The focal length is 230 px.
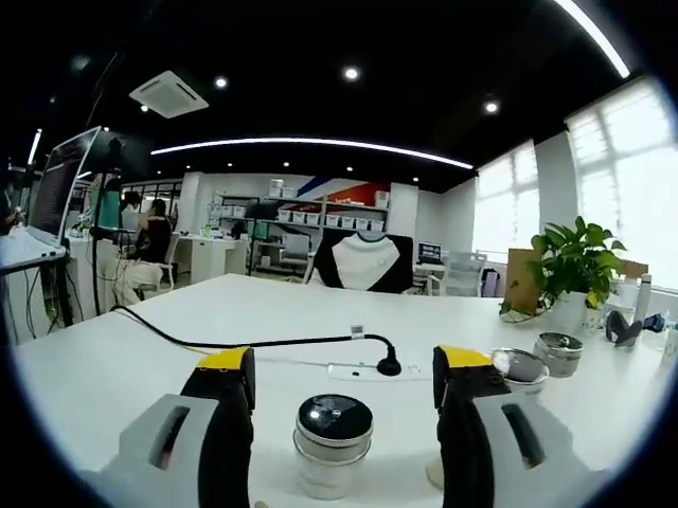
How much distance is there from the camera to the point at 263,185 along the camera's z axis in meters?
5.024

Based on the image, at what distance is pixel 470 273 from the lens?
2.007 metres

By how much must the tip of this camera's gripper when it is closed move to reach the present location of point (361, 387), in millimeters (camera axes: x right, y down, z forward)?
(23, 127, 128)

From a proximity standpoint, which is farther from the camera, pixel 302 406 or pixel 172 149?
pixel 172 149

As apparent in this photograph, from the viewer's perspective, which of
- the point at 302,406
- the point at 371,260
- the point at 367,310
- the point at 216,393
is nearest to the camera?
the point at 216,393

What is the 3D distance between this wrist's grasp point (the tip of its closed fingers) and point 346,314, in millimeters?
456

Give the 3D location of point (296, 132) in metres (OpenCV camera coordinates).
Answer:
(-0.926, -2.220, 3.645)

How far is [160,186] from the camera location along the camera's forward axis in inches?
171.04

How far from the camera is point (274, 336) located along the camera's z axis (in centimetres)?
37.6

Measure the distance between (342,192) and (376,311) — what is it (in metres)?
4.733

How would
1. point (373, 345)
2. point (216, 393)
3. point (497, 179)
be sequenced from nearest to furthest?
point (216, 393) → point (373, 345) → point (497, 179)

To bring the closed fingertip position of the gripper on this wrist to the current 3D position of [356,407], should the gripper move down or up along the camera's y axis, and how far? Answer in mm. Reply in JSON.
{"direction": "down", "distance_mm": 40}

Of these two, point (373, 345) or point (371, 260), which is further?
point (371, 260)

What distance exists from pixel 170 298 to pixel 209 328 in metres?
0.200

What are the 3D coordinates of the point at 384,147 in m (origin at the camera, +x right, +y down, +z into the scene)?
(0.629, -1.730, 3.360)

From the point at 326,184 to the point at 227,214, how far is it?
2493 millimetres

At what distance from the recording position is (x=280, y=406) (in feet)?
0.631

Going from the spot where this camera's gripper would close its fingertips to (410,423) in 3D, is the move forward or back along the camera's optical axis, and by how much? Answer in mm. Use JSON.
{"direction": "forward", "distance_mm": 57}

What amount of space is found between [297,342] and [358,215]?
4.794 m

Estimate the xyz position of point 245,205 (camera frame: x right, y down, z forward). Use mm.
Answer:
(-2390, -1102, 4829)

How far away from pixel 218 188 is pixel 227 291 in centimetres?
525.5

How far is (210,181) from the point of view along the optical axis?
183.03 inches

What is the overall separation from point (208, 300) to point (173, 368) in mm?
322

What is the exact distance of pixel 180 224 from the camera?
424.5cm

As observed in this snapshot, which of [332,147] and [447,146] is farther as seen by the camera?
[332,147]

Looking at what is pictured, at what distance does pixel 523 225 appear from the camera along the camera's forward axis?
2262 mm

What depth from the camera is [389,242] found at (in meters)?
1.027
